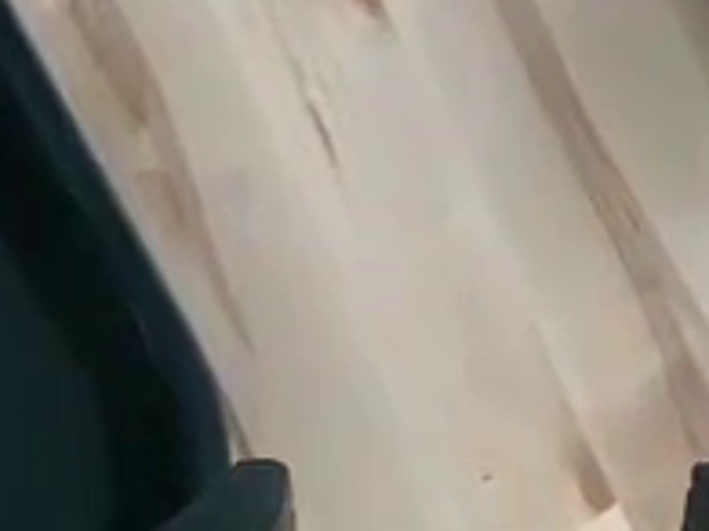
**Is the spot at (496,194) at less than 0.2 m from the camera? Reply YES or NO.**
NO

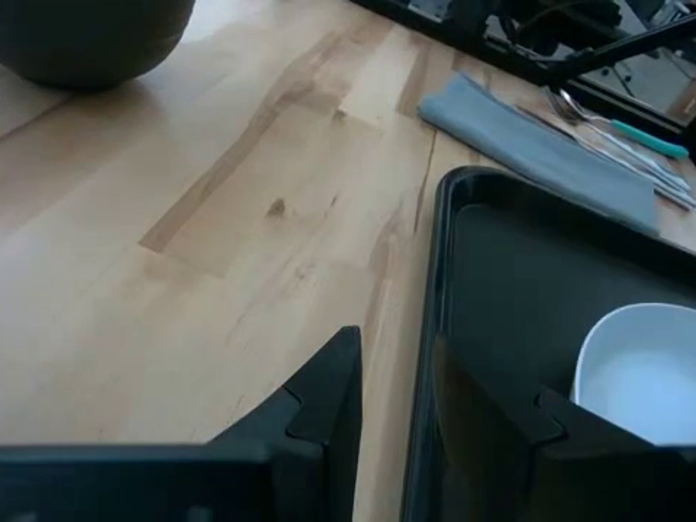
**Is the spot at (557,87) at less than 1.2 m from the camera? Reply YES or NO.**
YES

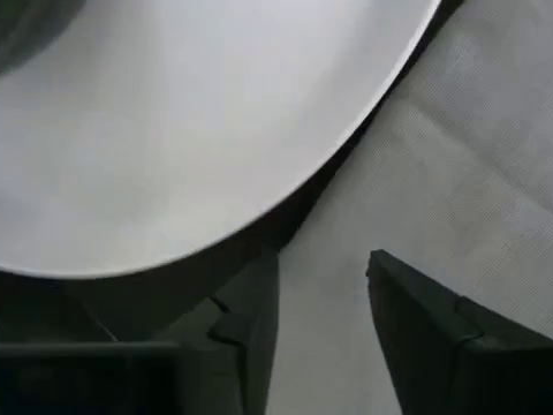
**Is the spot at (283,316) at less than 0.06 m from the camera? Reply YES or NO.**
NO

